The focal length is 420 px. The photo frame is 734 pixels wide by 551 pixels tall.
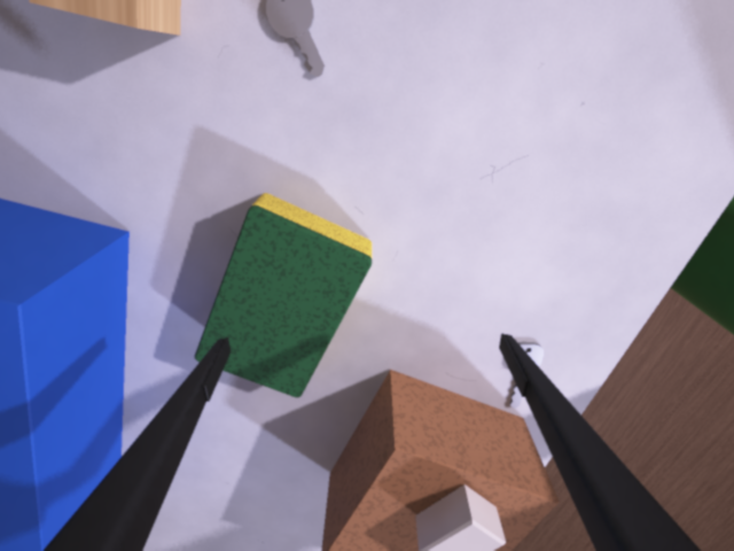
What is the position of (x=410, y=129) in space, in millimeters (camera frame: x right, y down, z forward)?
(22, -76, 219)

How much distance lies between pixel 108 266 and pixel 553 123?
0.249 metres

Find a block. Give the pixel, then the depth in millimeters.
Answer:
(460, 524), 222 millimeters

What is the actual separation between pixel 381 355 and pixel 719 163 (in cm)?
21.7

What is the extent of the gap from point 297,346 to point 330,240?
68 mm

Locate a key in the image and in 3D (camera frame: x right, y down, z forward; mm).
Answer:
(296, 26), at (-33, -115, 196)

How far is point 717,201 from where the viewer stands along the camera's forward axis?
23.4 cm

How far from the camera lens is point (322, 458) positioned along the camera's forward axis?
0.326 m

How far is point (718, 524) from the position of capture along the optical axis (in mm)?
1759

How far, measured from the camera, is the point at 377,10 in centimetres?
19.6

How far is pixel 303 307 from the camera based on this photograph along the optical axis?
0.232 m

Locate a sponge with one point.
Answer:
[284,294]

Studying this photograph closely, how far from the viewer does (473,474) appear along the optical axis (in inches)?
9.27

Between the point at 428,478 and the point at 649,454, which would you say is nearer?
the point at 428,478

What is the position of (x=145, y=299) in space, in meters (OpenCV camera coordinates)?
(-0.140, 0.015, 0.266)

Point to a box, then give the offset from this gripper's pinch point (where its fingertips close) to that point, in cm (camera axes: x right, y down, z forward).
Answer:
[429, 463], offset (3.5, 7.6, 6.1)

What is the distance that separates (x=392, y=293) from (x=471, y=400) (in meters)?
0.101

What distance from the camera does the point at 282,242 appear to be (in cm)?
21.6

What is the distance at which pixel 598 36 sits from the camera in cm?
19.9
